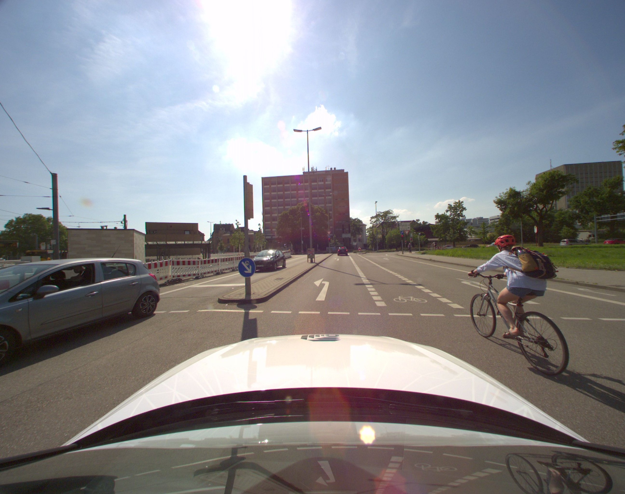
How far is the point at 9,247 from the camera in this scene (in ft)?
90.7

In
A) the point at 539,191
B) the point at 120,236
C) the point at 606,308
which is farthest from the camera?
the point at 539,191

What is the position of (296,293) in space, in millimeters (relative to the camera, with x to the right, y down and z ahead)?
(-662, 1550, 7695)

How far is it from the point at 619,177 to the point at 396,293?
102927 mm

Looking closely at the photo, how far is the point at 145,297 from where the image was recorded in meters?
5.48

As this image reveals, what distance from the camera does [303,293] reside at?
7654 millimetres

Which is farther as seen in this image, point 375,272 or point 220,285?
point 375,272

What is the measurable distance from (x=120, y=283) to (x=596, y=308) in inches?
422

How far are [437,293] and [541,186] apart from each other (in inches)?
1551

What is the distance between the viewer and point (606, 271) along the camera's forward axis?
35.0 feet

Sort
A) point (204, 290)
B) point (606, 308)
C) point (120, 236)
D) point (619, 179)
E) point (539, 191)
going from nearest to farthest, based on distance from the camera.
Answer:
point (606, 308)
point (204, 290)
point (120, 236)
point (539, 191)
point (619, 179)

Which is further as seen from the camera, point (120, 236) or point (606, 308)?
point (120, 236)

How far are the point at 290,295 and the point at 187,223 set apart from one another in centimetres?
4840

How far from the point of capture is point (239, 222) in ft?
111

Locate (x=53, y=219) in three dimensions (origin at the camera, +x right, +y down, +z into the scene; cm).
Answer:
(-1788, -177, 1590)

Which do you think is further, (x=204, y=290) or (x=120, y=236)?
(x=120, y=236)

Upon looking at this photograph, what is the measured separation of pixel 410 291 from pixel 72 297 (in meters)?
8.28

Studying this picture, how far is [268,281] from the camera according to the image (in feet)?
31.6

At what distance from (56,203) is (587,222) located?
390 ft

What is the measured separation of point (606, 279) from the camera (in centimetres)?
882

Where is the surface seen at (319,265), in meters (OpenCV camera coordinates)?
(0.22, 1.60, 18.69)

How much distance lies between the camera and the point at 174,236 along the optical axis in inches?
1537

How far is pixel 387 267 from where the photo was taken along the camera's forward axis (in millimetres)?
16795
